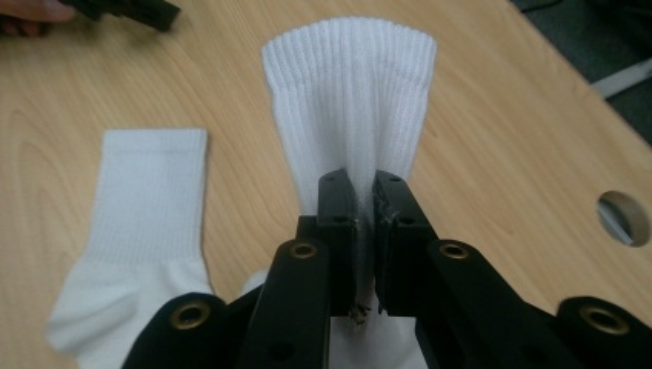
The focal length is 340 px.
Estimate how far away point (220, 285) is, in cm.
21.8
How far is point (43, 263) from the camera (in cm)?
20.7
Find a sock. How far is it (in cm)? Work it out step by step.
Position in the image: (139, 266)
Edges: (91, 233), (204, 267)
Span in the image = sqrt((204 - 91)^2 + (267 - 233)^2) = 118 px
Actual span: about 7.7 cm
Depth = focal length * actual span / span in the image = 340 * 7.7 / 118 = 22.2 cm
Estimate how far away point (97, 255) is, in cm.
21.0
